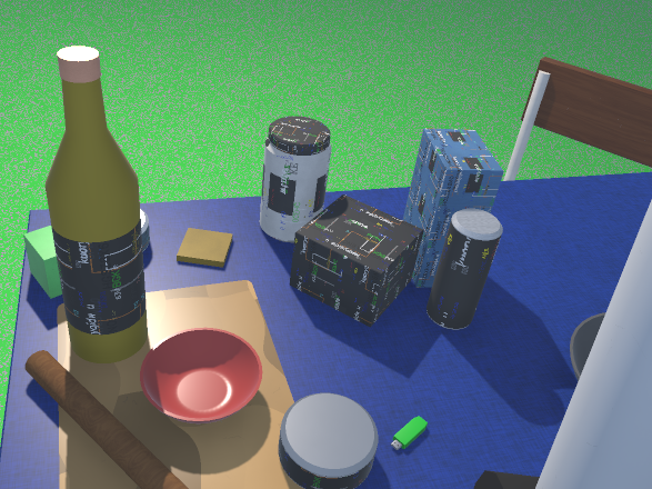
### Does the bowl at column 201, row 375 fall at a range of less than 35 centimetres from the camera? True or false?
false

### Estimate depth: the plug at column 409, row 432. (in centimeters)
61.0 centimetres

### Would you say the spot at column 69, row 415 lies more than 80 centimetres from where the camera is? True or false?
false

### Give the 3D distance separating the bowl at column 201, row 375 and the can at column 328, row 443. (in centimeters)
15.3 centimetres

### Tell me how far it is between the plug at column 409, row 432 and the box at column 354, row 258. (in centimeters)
18.4 centimetres

